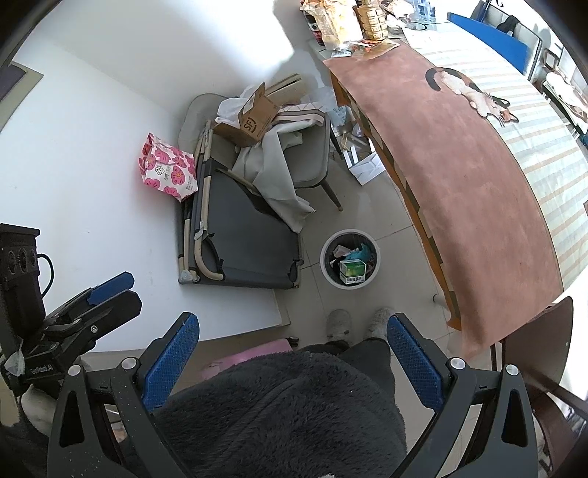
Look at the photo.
camera to the folded grey cot seen at (239, 235) distance pls
[A] 15.1 inches [B] 31.9 inches [C] 22.0 inches
Answer: [B] 31.9 inches
Please report the distance between the lens and the white trash bin seen at (327, 274).
[A] 16.6 inches [B] 36.0 inches [C] 24.4 inches
Answer: [B] 36.0 inches
distance from the folded grey cot seen at (239, 235) to the flowered bag seen at (167, 173)?
[A] 3.2 inches [B] 1.5 inches [C] 6.6 inches [D] 13.5 inches
Answer: [D] 13.5 inches
I want to know how far the flowered bag seen at (167, 173) is from the camera.
[A] 10.2 inches [B] 49.4 inches [C] 22.5 inches
Answer: [C] 22.5 inches
As seen in the photo, which lies farther from the camera: the cardboard box seen at (257, 114) or pixel (468, 284)?
[A] pixel (468, 284) [B] the cardboard box seen at (257, 114)
Answer: [B] the cardboard box seen at (257, 114)
